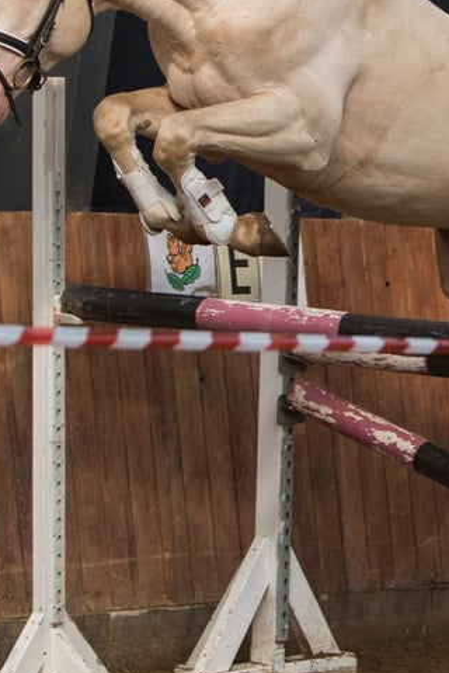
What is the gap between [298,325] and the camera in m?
8.34

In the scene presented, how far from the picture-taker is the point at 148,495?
38.1ft

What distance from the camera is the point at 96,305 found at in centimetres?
961

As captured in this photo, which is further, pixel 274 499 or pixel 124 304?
pixel 274 499

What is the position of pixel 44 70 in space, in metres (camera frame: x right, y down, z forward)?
(-0.45, -0.66, 8.33)

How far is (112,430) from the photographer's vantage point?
37.8 feet

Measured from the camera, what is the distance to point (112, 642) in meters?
11.4

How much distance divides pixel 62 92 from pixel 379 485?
3332 millimetres

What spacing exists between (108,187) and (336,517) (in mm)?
3627

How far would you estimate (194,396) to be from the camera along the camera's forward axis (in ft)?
39.1

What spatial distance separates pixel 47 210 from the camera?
10109mm

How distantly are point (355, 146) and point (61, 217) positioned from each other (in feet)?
5.04

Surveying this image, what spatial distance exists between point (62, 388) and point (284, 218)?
1.19 m

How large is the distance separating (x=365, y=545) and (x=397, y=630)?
37cm

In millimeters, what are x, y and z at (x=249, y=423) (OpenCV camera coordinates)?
(89, 316, 12178)

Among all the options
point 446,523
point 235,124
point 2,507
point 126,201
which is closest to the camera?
point 235,124

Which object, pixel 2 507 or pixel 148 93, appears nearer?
pixel 148 93

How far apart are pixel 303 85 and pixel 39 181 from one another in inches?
66.8

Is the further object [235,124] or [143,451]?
[143,451]

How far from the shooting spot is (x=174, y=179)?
8411 mm

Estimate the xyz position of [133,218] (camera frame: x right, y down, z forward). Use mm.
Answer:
(-319, -415, 11799)

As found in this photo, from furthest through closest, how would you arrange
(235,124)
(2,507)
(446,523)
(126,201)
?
(126,201) > (446,523) > (2,507) > (235,124)

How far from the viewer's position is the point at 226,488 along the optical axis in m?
12.0
